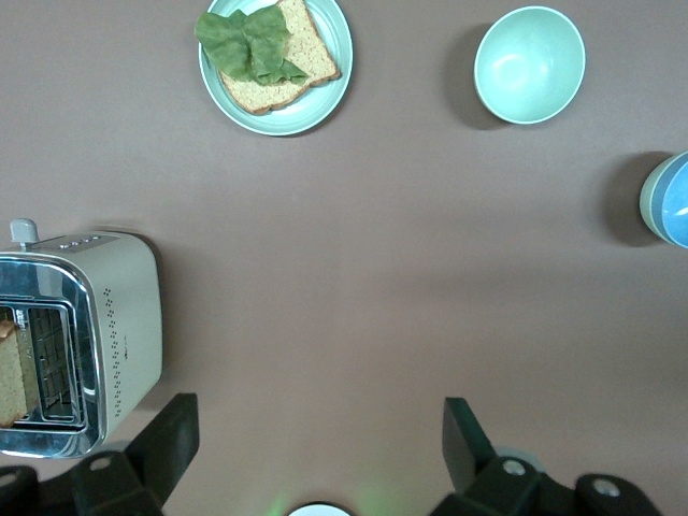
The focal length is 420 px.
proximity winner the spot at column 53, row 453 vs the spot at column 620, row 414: spot at column 53, row 453
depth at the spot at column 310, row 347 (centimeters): 65.1
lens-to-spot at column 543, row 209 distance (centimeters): 60.0
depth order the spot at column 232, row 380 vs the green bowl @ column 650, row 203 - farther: spot at column 232, row 380
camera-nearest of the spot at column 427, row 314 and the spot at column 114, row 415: spot at column 114, row 415
